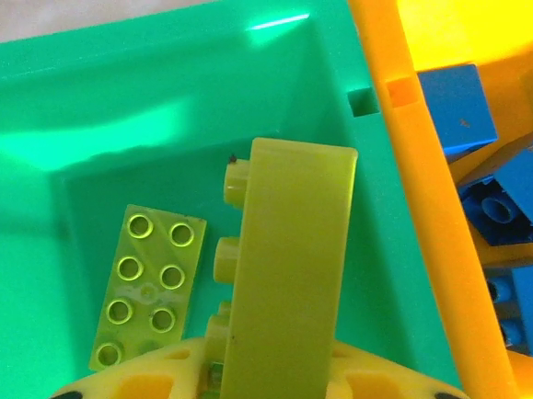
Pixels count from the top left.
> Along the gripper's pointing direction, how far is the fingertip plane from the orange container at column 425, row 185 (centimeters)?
That'd be 1.1 cm.
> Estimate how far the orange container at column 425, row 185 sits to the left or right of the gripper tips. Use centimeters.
I'd say 4.0 cm to the right.
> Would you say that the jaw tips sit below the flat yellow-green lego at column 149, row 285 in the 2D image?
Yes.
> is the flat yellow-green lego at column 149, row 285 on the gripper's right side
No.
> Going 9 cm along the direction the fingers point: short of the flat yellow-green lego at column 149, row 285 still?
No.
